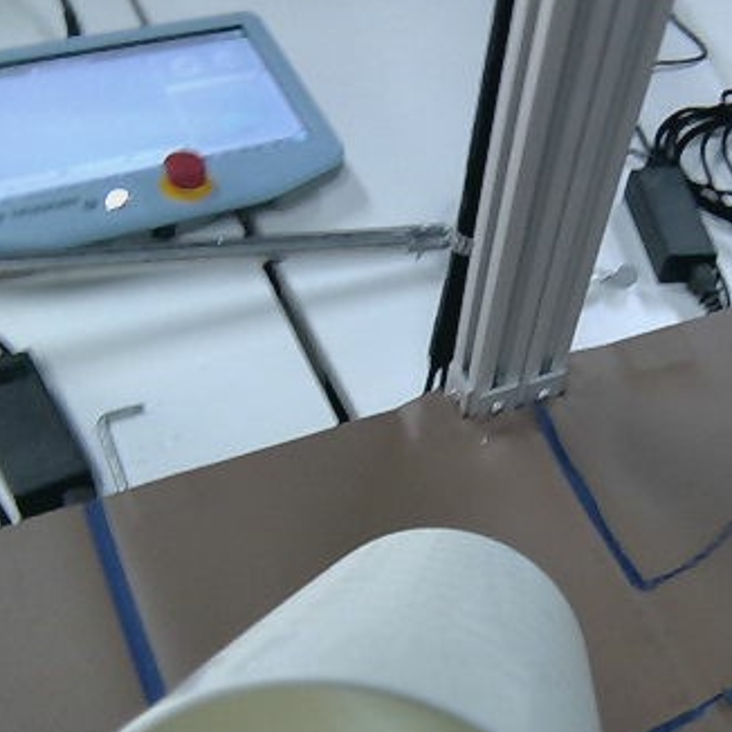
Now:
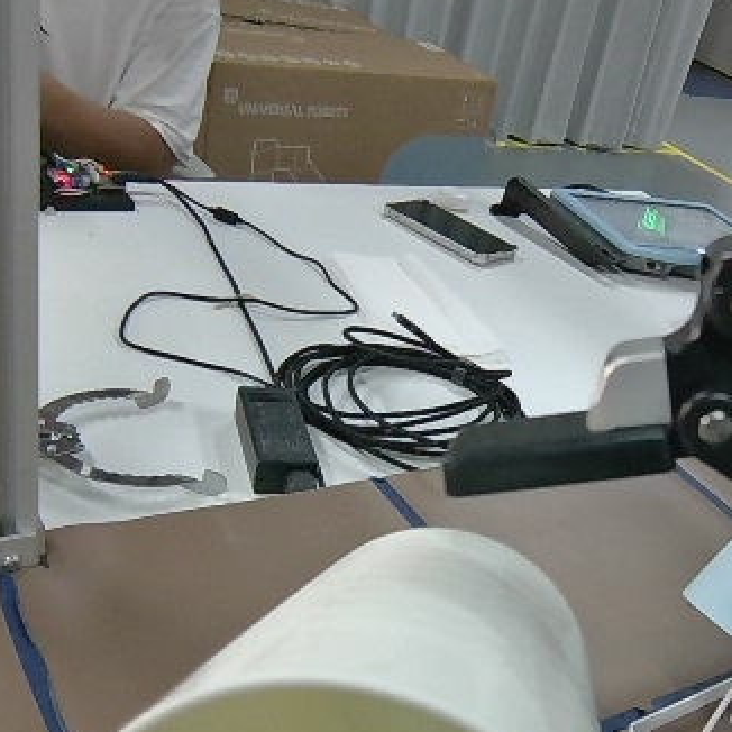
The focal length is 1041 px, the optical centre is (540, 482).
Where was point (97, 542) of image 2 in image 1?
[593, 367]
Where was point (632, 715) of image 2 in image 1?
out of view
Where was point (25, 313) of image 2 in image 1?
[604, 203]
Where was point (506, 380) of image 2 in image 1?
out of view
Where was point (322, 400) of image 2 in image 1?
[703, 177]
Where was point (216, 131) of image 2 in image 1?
out of view
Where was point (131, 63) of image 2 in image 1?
out of view
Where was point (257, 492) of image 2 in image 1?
[663, 283]
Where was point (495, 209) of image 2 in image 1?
out of view
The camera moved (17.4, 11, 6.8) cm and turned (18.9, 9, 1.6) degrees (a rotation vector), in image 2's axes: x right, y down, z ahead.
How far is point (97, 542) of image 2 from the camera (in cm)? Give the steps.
Same point in image 1: (593, 367)
Lens distortion: small
With the camera's turn undone = (593, 367) rotated by (-18.9, -9, -1.6) degrees = (429, 716)
Disparity in x = 429 - 97 = 332 px
Pixels from centre = 429 - 540 = -111 px
Depth = (focal length × move right - pixels from centre × move ahead) / disparity = (1041 × 17.4 - (-111) × 6.8) / 332 = (18113.4 - (-754.8)) / 332 = 18868.2 / 332 = 56.8 cm
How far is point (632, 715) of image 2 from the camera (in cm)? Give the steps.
Same point in image 1: out of view, so can't triangulate
Depth by eye ≈ 57.0 cm
